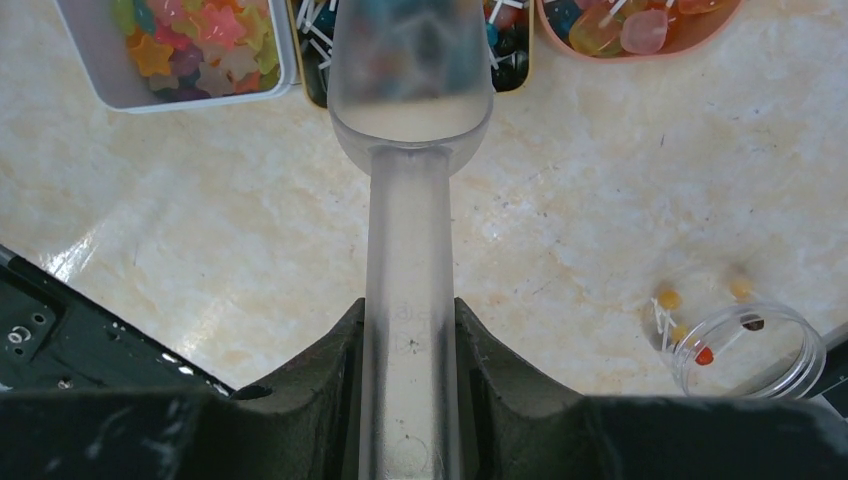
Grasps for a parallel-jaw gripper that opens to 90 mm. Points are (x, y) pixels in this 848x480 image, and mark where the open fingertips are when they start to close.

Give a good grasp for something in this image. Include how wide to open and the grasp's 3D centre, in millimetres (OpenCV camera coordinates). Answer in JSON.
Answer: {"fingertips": [[639, 333], [688, 307]], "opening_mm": 39, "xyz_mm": [178, 58, 320]}

